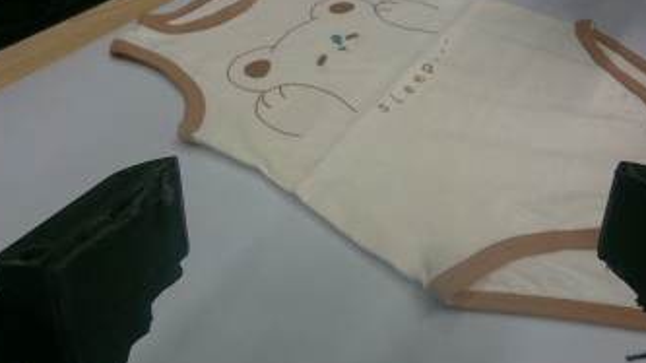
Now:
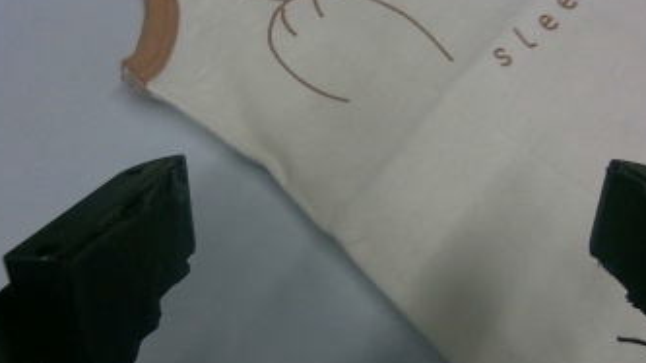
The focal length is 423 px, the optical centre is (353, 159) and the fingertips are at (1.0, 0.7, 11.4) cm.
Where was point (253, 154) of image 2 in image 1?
[250, 163]
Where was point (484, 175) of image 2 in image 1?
[373, 162]
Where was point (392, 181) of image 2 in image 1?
[325, 168]
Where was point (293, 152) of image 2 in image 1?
[272, 160]
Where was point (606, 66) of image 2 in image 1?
[439, 107]
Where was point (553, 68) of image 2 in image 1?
[411, 111]
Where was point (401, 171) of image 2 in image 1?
[329, 163]
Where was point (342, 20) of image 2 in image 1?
[295, 98]
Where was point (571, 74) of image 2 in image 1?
[420, 112]
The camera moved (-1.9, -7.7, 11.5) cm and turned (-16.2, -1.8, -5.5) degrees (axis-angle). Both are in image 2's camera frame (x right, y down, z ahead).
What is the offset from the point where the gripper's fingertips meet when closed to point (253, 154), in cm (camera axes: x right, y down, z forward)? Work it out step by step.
Match in image 1: (250, 163)
Lens distortion: small
With the camera's turn undone = (250, 163) rotated by (16.2, 1.8, 5.5) degrees = (266, 31)
Parallax in y = 31 - 154 = -123 px
Pixels from centre = 31 - 159 = -128 px
Depth = (focal length · move down - pixels from centre · move ahead) / parallax = (423 · (-7.7) - (-128) · 11.5) / (-123) = (-3257.1 - (-1472)) / (-123) = -1785.1 / (-123) = 14.5 cm
Right of the camera = (x - centre x) · depth / focal length = (253 - 353) · 14.5 / 423 = -3.4 cm
Down from the camera = (y - centre y) · depth / focal length = (154 - 159) · 14.5 / 423 = -0.2 cm
From the fingertips = (right, down, depth) - fingertips = (-3.4, -0.2, 14.5) - (1.0, 0.7, 11.4) = (-4.4, -0.9, 3.1) cm
Between the fingers? no
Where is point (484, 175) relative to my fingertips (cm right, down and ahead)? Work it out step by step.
Match in image 1: (373, 162)
Lens distortion: small
With the camera's turn undone = (373, 162) rotated by (16.2, 1.8, 5.5) degrees = (393, 42)
Parallax in y = 42 - 175 = -133 px
Pixels from centre = 42 - 159 = -117 px
Depth = (focal length · move down - pixels from centre · move ahead) / parallax = (423 · (-7.7) - (-117) · 11.5) / (-133) = (-3257.1 - (-1345.5)) / (-133) = -1911.6 / (-133) = 14.4 cm
Right of the camera = (x - centre x) · depth / focal length = (484 - 353) · 14.4 / 423 = 4.5 cm
Down from the camera = (y - centre y) · depth / focal length = (175 - 159) · 14.4 / 423 = 0.5 cm
From the fingertips = (right, down, depth) - fingertips = (4.5, 0.5, 14.4) - (1.0, 0.7, 11.4) = (3.5, -0.2, 3.0) cm
Between the fingers? no
